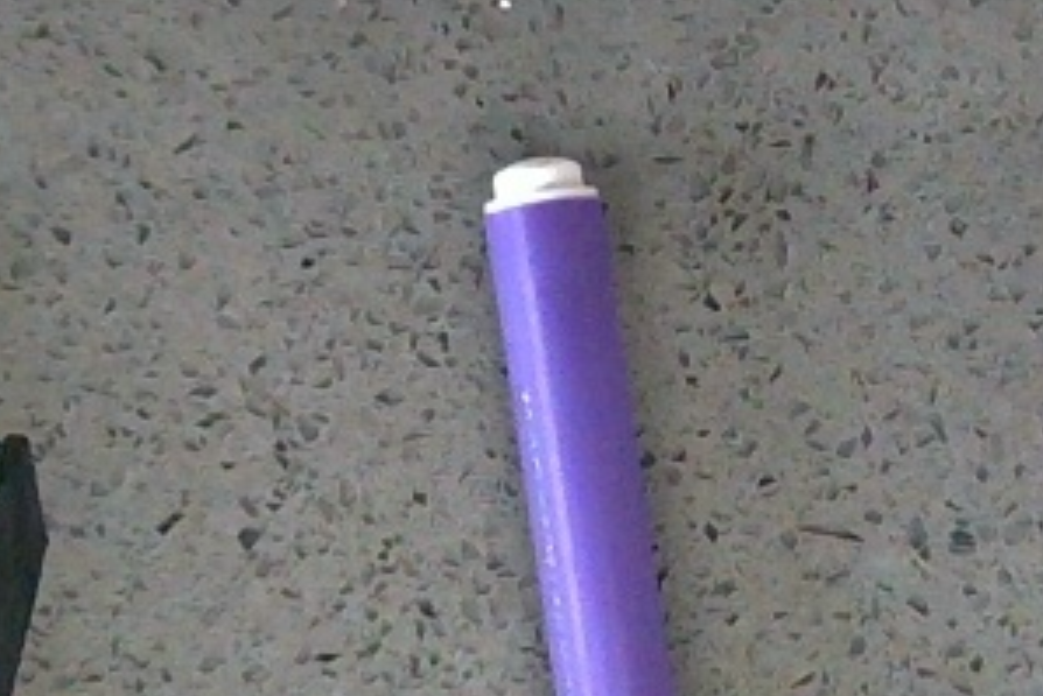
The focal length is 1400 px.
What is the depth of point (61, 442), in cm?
18.8
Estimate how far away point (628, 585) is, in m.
0.175
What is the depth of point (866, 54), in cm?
19.0
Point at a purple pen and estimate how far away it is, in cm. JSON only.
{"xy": [565, 361], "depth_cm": 17.7}
